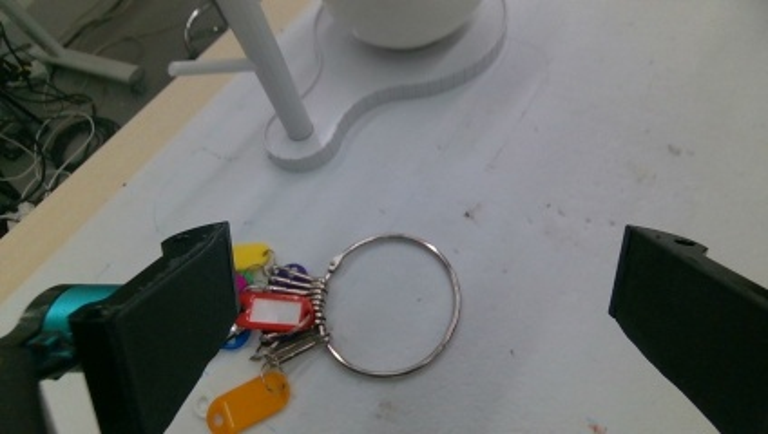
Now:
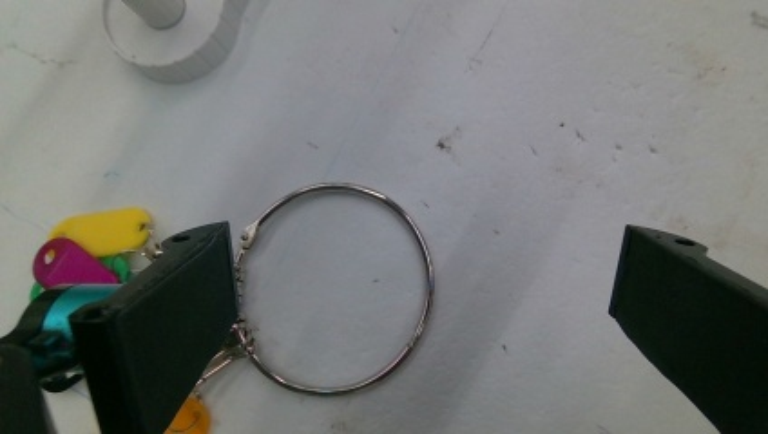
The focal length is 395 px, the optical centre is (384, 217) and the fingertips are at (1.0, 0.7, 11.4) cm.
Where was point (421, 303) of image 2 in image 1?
[450, 316]
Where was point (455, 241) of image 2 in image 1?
[475, 276]
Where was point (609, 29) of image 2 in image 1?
[576, 151]
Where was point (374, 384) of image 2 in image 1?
[414, 372]
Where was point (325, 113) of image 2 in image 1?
[391, 192]
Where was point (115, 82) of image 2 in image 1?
[260, 170]
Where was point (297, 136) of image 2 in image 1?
[372, 206]
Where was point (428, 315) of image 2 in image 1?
[456, 325]
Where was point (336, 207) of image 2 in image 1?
[395, 250]
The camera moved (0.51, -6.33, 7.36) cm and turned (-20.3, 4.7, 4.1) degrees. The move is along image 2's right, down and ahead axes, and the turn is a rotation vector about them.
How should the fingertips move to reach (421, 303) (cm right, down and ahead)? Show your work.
Match in image 1: (450, 316)
Lens distortion: small
With the camera's turn undone = (450, 316) rotated by (20.3, -4.7, -4.1) degrees = (417, 170)
Shift in y = 170 - 303 = -133 px
Pixels from centre = 170 - 217 = -47 px
Depth = (focal length * move down - pixels from centre * move ahead) / shift = (395 * (-6.33) - (-47) * 7.36) / (-133) = (-2500.35 - (-345.92)) / (-133) = -2154.43 / (-133) = 16.2 cm
Right of the camera = (x - centre x) * depth / focal length = (421 - 384) * 16.2 / 395 = 1.5 cm
Down from the camera = (y - centre y) * depth / focal length = (303 - 217) * 16.2 / 395 = 3.5 cm
Offset = (right, down, depth) - fingertips = (1.5, 3.5, 16.2) - (1.0, 0.7, 11.4) = (0.5, 2.8, 4.8) cm
Between the fingers? no
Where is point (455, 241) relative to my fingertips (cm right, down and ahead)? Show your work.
Match in image 1: (475, 276)
Lens distortion: small
With the camera's turn undone = (475, 276) rotated by (20.3, -4.7, -4.1) degrees = (441, 129)
Shift in y = 129 - 241 = -112 px
Pixels from centre = 129 - 217 = -88 px
Depth = (focal length * move down - pixels from centre * move ahead) / shift = (395 * (-6.33) - (-88) * 7.36) / (-112) = (-2500.35 - (-647.68)) / (-112) = -1852.67 / (-112) = 16.5 cm
Right of the camera = (x - centre x) * depth / focal length = (455 - 384) * 16.5 / 395 = 3.0 cm
Down from the camera = (y - centre y) * depth / focal length = (241 - 217) * 16.5 / 395 = 1.0 cm
Offset = (right, down, depth) - fingertips = (3.0, 1.0, 16.5) - (1.0, 0.7, 11.4) = (2.0, 0.3, 5.1) cm
Between the fingers? no
